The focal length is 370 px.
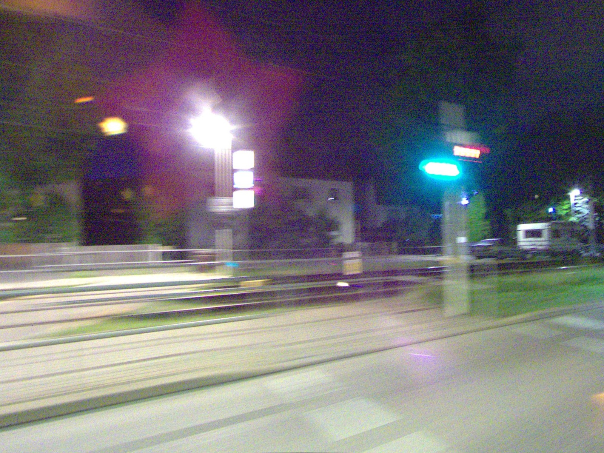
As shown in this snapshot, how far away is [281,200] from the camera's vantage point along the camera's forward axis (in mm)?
26242

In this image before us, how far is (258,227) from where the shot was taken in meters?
24.9

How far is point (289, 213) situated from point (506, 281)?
49.6ft

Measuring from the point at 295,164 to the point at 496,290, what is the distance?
26.6 metres

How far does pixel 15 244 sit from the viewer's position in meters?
16.7

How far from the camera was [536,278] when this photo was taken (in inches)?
413

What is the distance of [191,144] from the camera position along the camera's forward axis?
3245 cm

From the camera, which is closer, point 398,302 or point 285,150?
point 398,302

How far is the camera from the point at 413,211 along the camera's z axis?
3958 cm

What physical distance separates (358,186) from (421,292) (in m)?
36.4

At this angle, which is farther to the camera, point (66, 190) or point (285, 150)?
point (285, 150)

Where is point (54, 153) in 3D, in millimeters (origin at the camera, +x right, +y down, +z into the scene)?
(-10911, -3100, 16542)

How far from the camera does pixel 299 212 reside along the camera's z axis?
26.6m

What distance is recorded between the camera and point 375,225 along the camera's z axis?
129ft

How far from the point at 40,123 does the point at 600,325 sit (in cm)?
1841

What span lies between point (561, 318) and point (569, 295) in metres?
1.80

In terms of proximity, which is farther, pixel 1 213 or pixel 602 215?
pixel 602 215

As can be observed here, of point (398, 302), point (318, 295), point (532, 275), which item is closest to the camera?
point (398, 302)

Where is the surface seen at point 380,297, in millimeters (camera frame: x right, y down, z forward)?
(1636, 1415, 7727)

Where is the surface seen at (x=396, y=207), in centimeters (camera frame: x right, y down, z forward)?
(1102, -209, 4341)

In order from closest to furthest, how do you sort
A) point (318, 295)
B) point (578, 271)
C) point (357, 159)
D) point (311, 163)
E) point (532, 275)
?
1. point (318, 295)
2. point (532, 275)
3. point (578, 271)
4. point (311, 163)
5. point (357, 159)

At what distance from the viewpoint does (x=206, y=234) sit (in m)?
28.4

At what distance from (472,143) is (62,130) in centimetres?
1670
